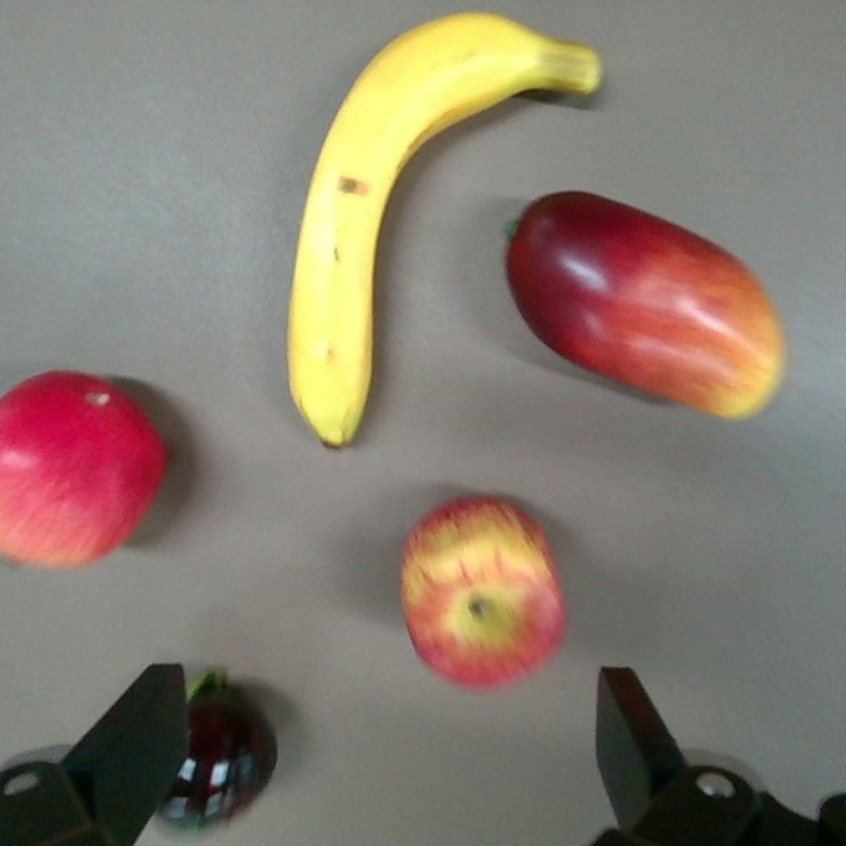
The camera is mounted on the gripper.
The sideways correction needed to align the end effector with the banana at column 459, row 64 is 0.02 m right.
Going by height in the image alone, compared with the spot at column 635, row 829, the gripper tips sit higher.
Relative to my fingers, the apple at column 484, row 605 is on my right.
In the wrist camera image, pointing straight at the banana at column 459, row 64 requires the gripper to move up.
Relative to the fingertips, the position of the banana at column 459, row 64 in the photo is higher.
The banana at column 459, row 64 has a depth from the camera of 0.27 m.
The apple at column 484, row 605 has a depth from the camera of 0.27 m.
